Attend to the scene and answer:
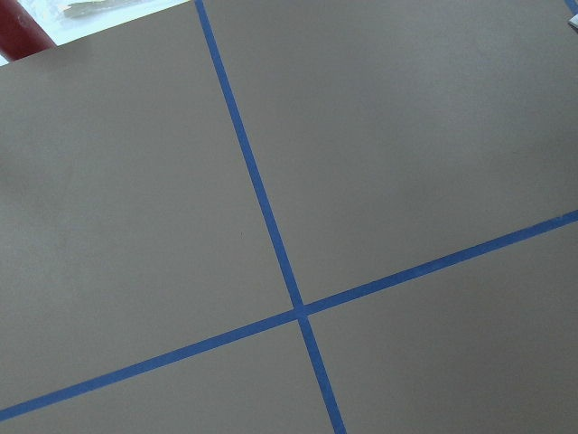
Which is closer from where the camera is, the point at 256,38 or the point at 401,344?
the point at 401,344

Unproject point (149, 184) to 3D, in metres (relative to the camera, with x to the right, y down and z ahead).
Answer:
(-0.151, -0.037, 0.452)

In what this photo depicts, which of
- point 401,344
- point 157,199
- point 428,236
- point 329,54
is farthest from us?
point 329,54

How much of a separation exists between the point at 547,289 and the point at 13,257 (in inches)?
21.08

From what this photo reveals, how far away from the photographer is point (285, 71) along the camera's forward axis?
1.564ft

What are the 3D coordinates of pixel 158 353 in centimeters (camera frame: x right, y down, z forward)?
(-12.6, 12.8, 40.4)

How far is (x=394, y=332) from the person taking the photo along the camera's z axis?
39.1 centimetres

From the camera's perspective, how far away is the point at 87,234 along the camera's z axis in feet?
1.451

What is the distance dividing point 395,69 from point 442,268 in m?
0.224

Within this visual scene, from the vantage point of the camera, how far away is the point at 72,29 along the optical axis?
635 millimetres

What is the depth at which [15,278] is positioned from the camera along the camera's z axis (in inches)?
17.14

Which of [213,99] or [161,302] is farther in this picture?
[213,99]

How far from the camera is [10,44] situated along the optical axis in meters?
0.524

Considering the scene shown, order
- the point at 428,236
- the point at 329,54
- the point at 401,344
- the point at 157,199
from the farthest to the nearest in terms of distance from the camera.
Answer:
the point at 329,54, the point at 157,199, the point at 428,236, the point at 401,344

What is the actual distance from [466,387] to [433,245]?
131 millimetres

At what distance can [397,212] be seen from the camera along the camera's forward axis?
422 millimetres

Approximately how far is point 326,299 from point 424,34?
318mm

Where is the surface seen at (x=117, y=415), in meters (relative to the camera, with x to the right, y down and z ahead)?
(-0.160, 0.183, 0.391)

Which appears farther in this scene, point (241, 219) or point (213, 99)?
point (213, 99)

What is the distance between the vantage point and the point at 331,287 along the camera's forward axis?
0.407 meters

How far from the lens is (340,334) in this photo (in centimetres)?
39.4

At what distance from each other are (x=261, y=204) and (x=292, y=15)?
0.236m

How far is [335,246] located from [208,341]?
154 millimetres
